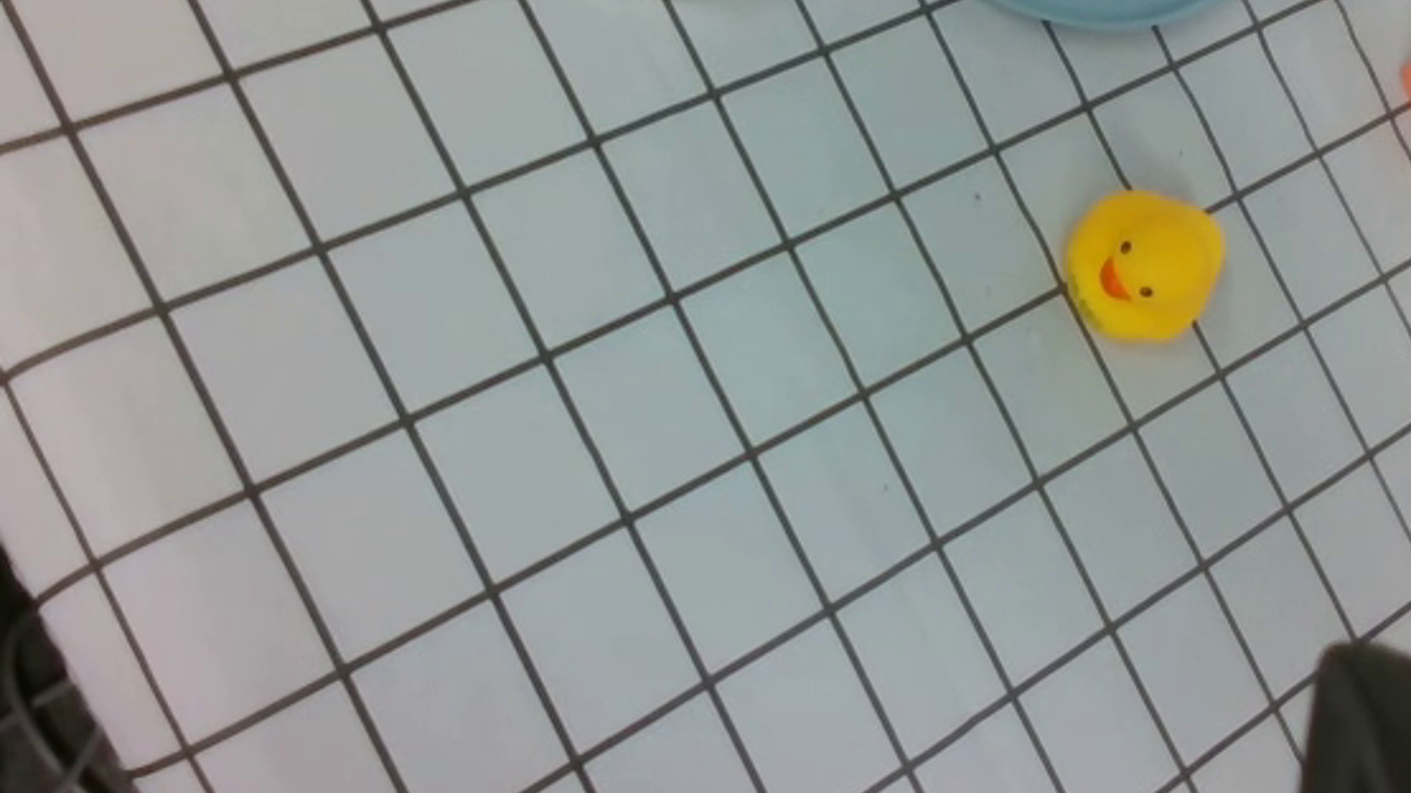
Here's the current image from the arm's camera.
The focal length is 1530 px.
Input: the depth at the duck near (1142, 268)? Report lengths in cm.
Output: 44.8 cm.
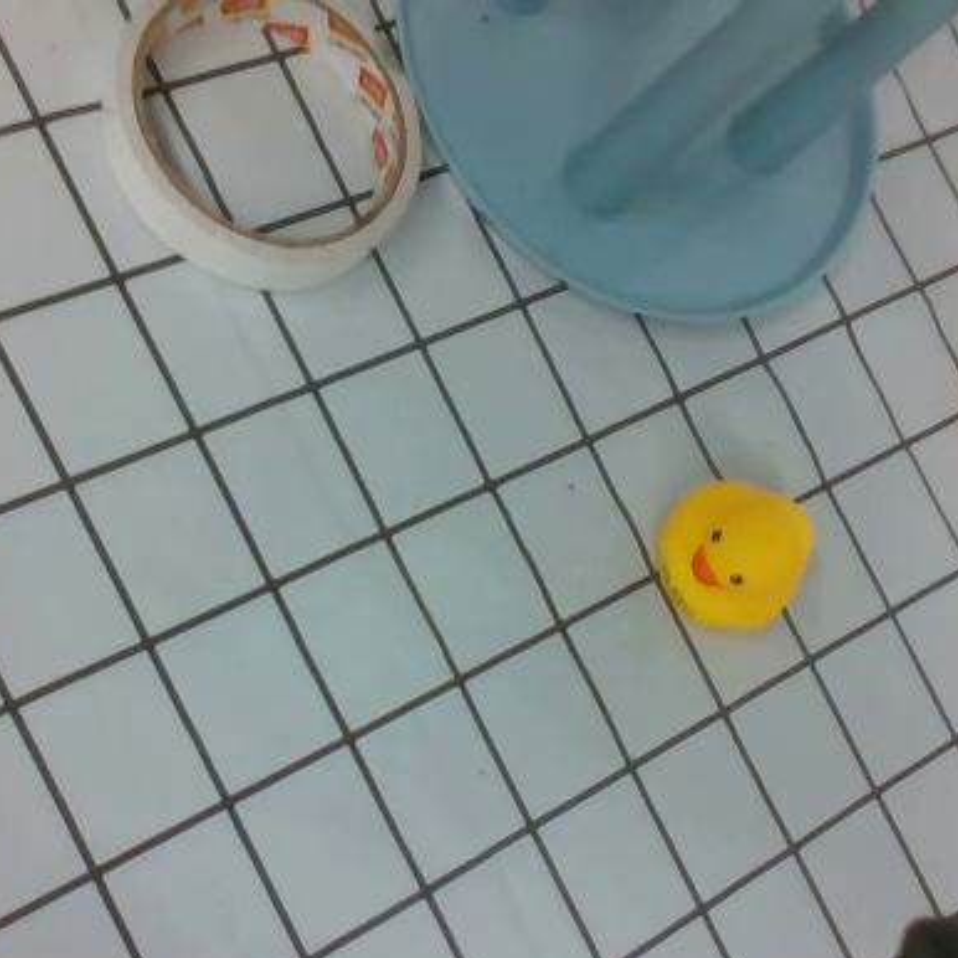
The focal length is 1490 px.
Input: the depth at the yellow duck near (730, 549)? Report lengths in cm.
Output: 44.7 cm.
